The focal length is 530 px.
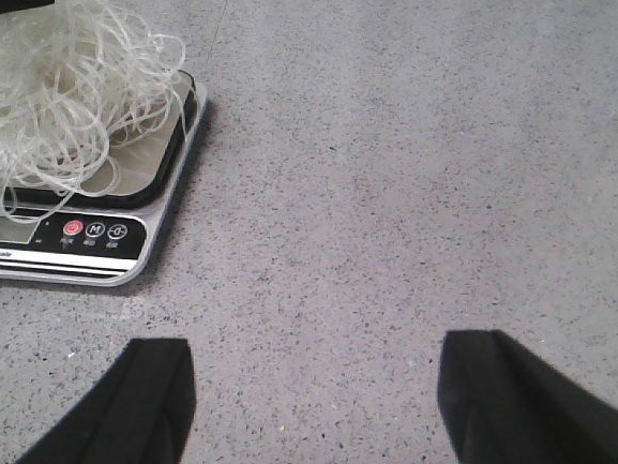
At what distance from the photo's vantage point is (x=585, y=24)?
54.3cm

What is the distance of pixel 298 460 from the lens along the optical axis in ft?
0.886

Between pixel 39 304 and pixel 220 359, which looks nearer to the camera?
pixel 220 359

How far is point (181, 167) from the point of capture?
0.377 m

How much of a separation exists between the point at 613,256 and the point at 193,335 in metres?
0.276

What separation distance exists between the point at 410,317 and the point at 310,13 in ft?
1.220

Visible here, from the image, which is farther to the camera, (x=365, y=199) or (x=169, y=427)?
(x=365, y=199)

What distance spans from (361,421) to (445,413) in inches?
7.16

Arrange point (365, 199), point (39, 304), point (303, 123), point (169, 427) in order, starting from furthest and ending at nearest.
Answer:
point (303, 123) → point (365, 199) → point (39, 304) → point (169, 427)

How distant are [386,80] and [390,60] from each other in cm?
3.3

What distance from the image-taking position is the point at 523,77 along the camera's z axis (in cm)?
48.3

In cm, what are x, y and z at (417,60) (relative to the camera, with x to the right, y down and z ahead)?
(10.2, -16.2, 50.1)

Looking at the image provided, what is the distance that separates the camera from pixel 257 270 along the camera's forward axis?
34.4 cm

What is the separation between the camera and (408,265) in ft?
1.142

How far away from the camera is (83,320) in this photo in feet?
1.052

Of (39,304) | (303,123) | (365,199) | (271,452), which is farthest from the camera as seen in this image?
(303,123)

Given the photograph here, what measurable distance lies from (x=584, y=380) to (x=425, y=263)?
0.111 meters

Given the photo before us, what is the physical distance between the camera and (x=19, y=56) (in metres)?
0.326

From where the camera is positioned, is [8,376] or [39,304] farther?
[39,304]

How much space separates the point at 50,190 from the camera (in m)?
0.343

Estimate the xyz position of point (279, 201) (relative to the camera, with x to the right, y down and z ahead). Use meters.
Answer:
(-0.022, -0.022, 0.383)

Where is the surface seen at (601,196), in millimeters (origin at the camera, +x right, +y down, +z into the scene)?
(212, -26, 388)

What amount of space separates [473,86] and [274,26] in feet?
0.689
